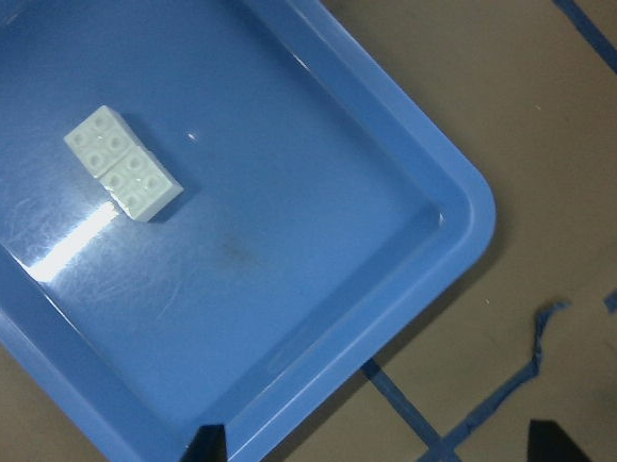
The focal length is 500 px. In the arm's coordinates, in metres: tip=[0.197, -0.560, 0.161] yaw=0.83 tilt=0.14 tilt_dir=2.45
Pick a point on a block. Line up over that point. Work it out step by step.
Block: pixel (137, 181)
Going straight down, the gripper lands at: (361, 362)
Gap right in the image ~ -0.136 m
Gap up in the image ~ 0.112 m
Image right, in the arm's axes = (cos(yaw), sin(yaw)) = (cos(0.83), sin(0.83)) = (0.675, 0.738)
Image up, in the arm's axes = (-sin(yaw), cos(yaw)) = (-0.738, 0.675)
Move = gap right * image right + gap up * image up = -0.136 * (0.675, 0.738) + 0.112 * (-0.738, 0.675) = (-0.174, -0.025) m
Target = tip + move = (0.197, -0.560) + (-0.174, -0.025) = (0.023, -0.585) m
Length of the move = sqrt((-0.174)**2 + (-0.025)**2) = 0.176 m
Lined up before the move (within 0.02 m)? 0.176 >= 0.02, so no
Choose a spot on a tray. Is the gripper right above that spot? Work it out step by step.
Tray: pixel (327, 213)
Going straight down, the gripper lands at: (361, 362)
Gap right in the image ~ -0.019 m
Gap up in the image ~ 0.091 m
Image right, in the arm's axes = (cos(yaw), sin(yaw)) = (cos(0.83), sin(0.83)) = (0.675, 0.738)
Image up, in the arm's axes = (-sin(yaw), cos(yaw)) = (-0.738, 0.675)
Move = gap right * image right + gap up * image up = -0.019 * (0.675, 0.738) + 0.091 * (-0.738, 0.675) = (-0.080, 0.047) m
Target = tip + move = (0.197, -0.560) + (-0.080, 0.047) = (0.117, -0.513) m
Length of the move = sqrt((-0.080)**2 + 0.047**2) = 0.093 m
Lined up (within 0.02 m)? 0.093 >= 0.02, so no
